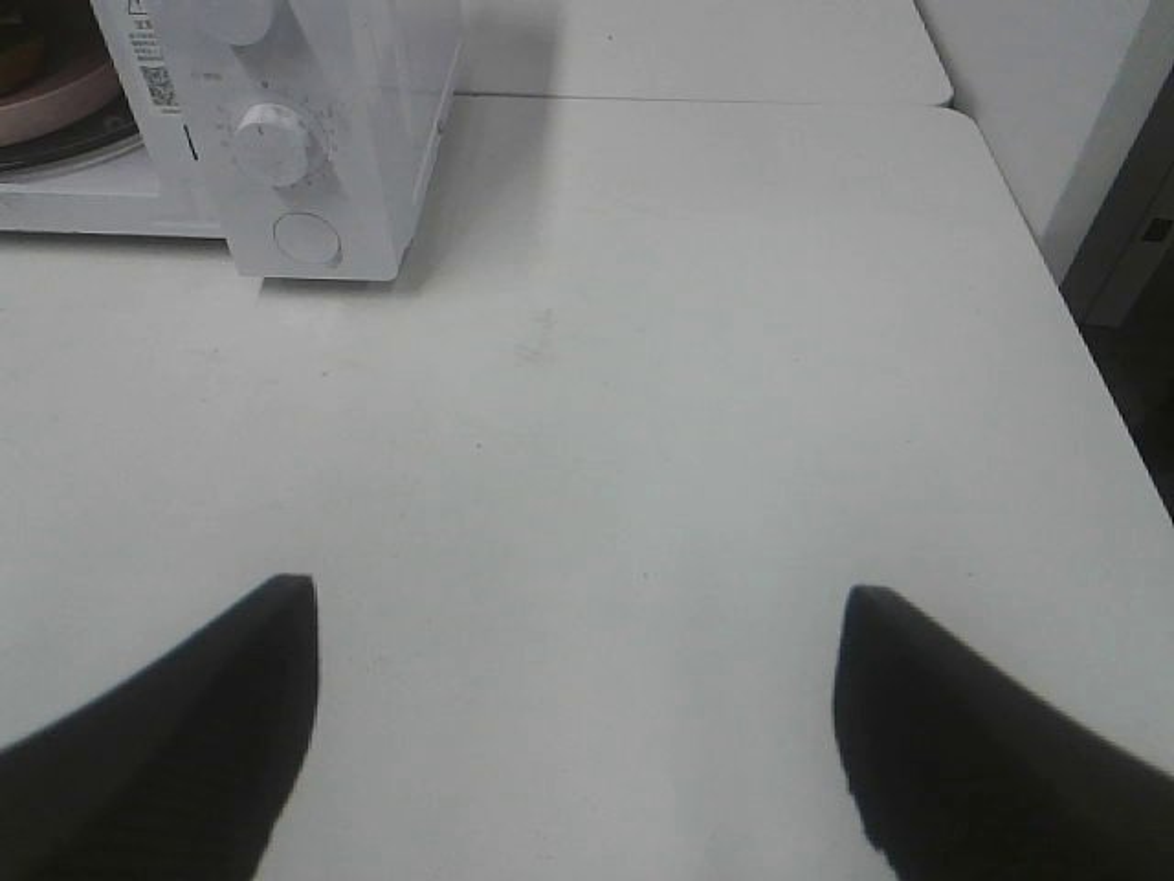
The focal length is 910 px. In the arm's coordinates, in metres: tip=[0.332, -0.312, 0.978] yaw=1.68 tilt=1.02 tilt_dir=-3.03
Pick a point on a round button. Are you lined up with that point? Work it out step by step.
Round button: pixel (307, 239)
Going straight down, the gripper lands: below the picture
Gap right in the picture ≈ -0.147 m
Gap up in the picture ≈ 0.336 m
Picture right, in the arm's axes = (cos(yaw), sin(yaw)) = (cos(1.68), sin(1.68)) = (-0.109, 0.994)
Picture up, in the arm's axes = (-sin(yaw), cos(yaw)) = (-0.994, -0.109)
Move = gap right × picture right + gap up × picture up = -0.147 × (-0.109, 0.994) + 0.336 × (-0.994, -0.109) = (-0.318, -0.183) m
Goal = tip + move = (0.332, -0.312) + (-0.318, -0.183) = (0.014, -0.495) m
Length of the move = √((-0.318)² + (-0.183)²) = 0.367 m
Lined up (within 0.02 m)? 0.367 ≥ 0.02, so no
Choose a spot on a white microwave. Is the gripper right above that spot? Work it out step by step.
White microwave: pixel (276, 127)
Going straight down, the gripper lands: below the picture
Gap right in the picture ≈ -0.143 m
Gap up in the picture ≈ 0.330 m
Picture right, in the arm's axes = (cos(yaw), sin(yaw)) = (cos(1.68), sin(1.68)) = (-0.109, 0.994)
Picture up, in the arm's axes = (-sin(yaw), cos(yaw)) = (-0.994, -0.109)
Move = gap right × picture right + gap up × picture up = -0.143 × (-0.109, 0.994) + 0.330 × (-0.994, -0.109) = (-0.312, -0.178) m
Goal = tip + move = (0.332, -0.312) + (-0.312, -0.178) = (0.020, -0.490) m
Length of the move = √((-0.312)² + (-0.178)²) = 0.359 m
Lined up (within 0.02 m)? 0.359 ≥ 0.02, so no
